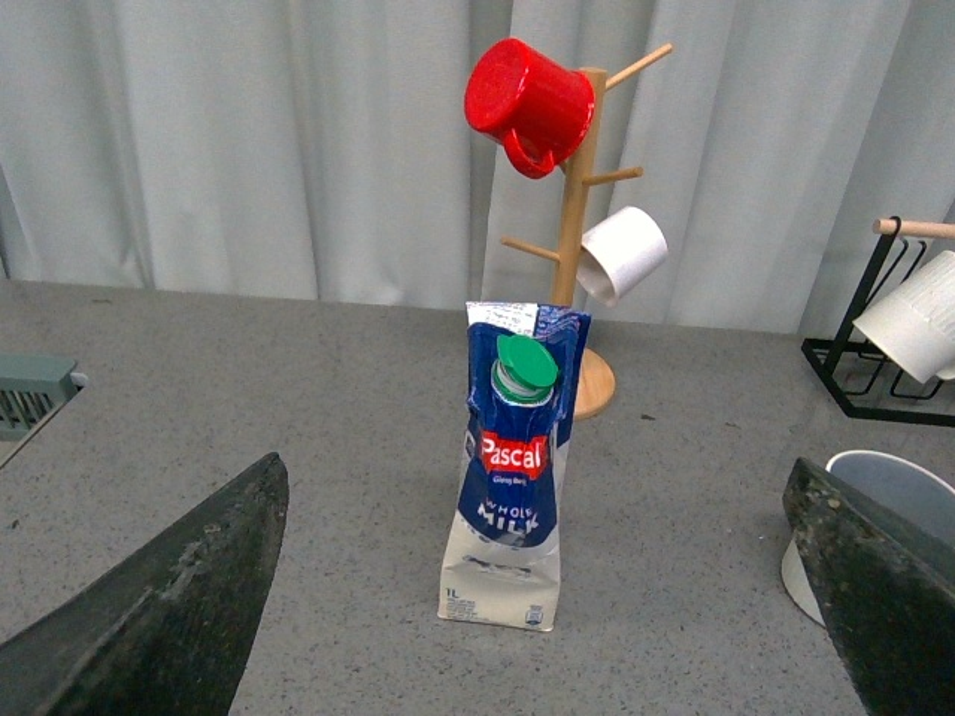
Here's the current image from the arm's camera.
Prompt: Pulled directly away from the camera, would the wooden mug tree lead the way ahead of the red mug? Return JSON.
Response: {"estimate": "yes"}

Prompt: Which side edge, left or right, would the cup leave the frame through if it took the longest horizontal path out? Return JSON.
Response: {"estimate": "left"}

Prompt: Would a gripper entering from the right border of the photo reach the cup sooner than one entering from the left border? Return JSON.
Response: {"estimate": "yes"}

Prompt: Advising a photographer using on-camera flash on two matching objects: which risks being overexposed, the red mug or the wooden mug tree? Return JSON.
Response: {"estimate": "the red mug"}

